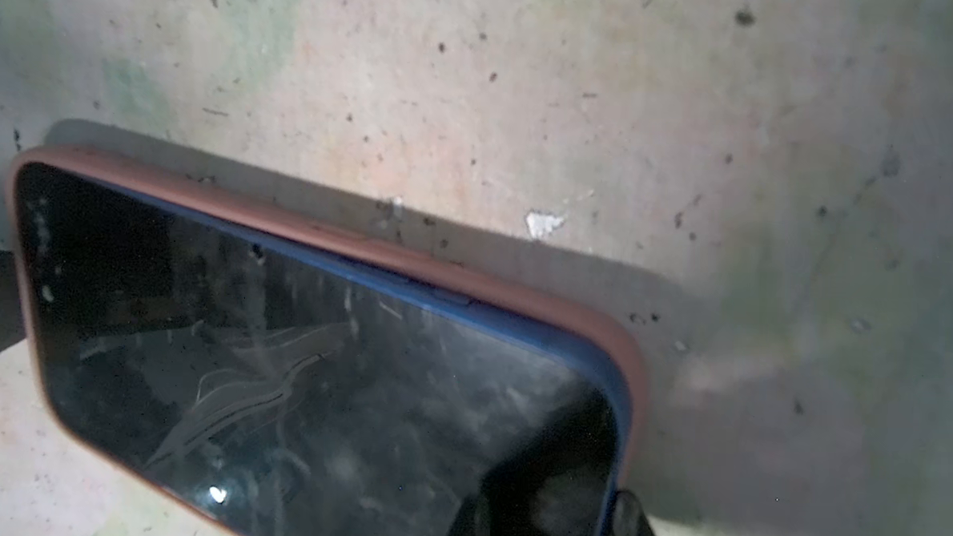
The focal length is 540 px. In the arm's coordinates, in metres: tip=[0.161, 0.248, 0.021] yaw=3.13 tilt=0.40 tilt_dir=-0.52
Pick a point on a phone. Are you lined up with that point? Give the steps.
Phone: at (323, 380)
Going straight down, the gripper lands at: (541, 507)
Gap right in the picture: about -0.046 m
Gap up in the picture: about 0.013 m
Picture right, in the arm's axes = (cos(yaw), sin(yaw)) = (cos(3.13), sin(3.13)) = (-1.000, 0.012)
Picture up, in the arm's axes = (-sin(yaw), cos(yaw)) = (-0.012, -1.000)
Move = gap right * picture right + gap up * picture up = -0.046 * (-1.000, 0.012) + 0.013 * (-0.012, -1.000) = (0.046, -0.014) m
New position = tip + move = (0.161, 0.248) + (0.046, -0.014) = (0.207, 0.234) m
Length of the move = sqrt(0.046^2 + (-0.014)^2) = 0.048 m
Lined up (within 0.02 m)? 0.048 >= 0.02, so no
